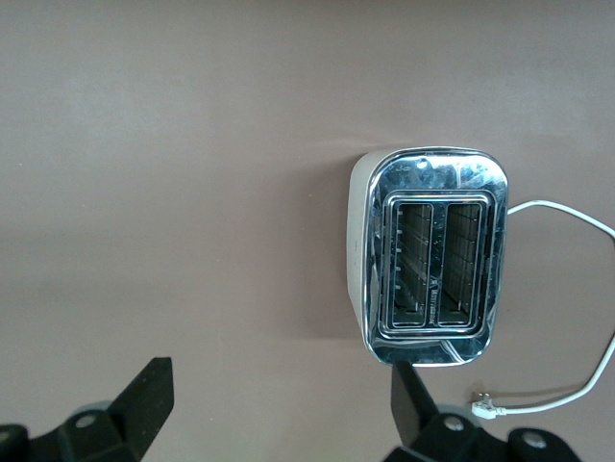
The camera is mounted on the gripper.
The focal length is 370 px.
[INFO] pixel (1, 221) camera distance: 56.7 cm
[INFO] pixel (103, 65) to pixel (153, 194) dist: 19.3 cm
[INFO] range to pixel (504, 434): 66.0 cm
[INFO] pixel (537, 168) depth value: 56.5 cm
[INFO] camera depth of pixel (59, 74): 52.6 cm
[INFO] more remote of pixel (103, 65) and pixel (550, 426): pixel (550, 426)
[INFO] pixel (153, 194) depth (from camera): 56.3 cm
